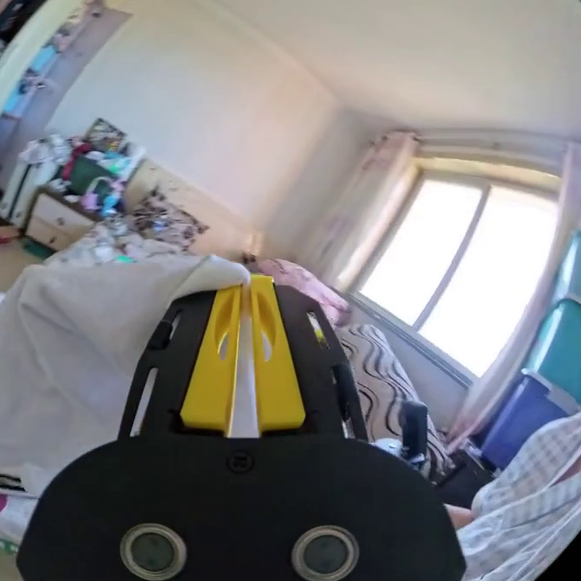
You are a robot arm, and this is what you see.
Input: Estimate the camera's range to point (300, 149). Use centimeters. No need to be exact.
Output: 267 cm
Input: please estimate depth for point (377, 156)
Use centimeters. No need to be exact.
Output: 271 cm
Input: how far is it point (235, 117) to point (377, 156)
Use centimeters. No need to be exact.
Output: 179 cm
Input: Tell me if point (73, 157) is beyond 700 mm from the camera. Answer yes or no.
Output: yes
